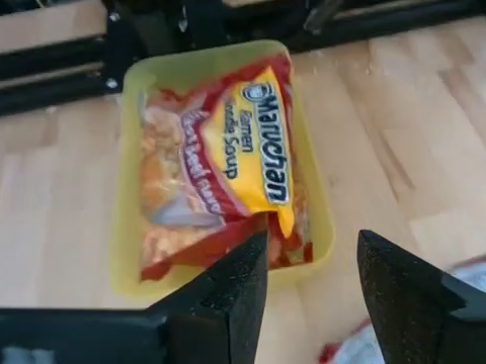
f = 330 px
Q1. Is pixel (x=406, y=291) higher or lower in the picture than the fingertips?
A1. lower

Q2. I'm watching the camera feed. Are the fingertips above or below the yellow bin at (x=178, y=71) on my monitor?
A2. below

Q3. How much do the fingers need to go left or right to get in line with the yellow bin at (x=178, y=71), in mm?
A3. 89 millimeters left

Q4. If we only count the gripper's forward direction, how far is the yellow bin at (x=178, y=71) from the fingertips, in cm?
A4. 16.8 centimeters

